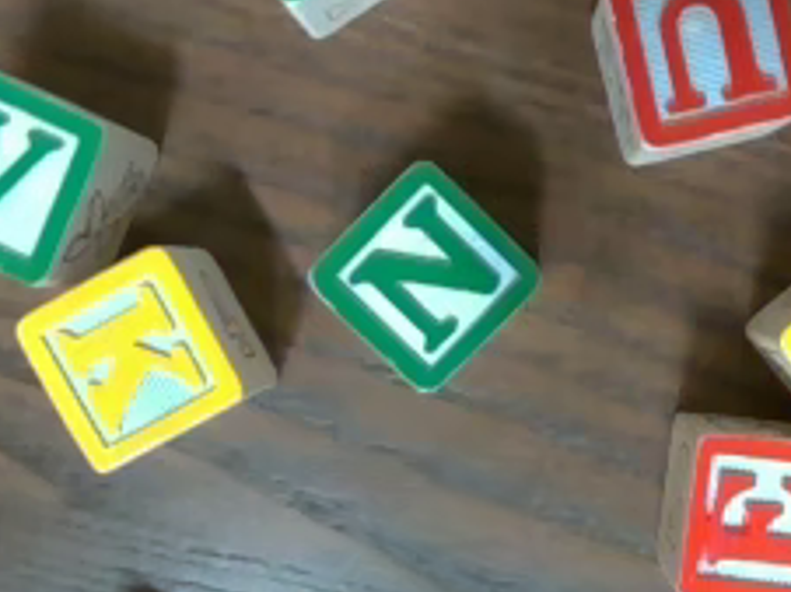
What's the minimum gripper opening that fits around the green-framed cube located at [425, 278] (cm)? roughly 3.0 centimetres
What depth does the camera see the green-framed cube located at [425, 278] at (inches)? Somewhere near 7.6 inches.
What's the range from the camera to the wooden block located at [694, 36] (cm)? Roughly 19.1 centimetres.
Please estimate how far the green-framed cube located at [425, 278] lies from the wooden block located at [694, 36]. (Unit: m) About 0.061 metres, straight-line.
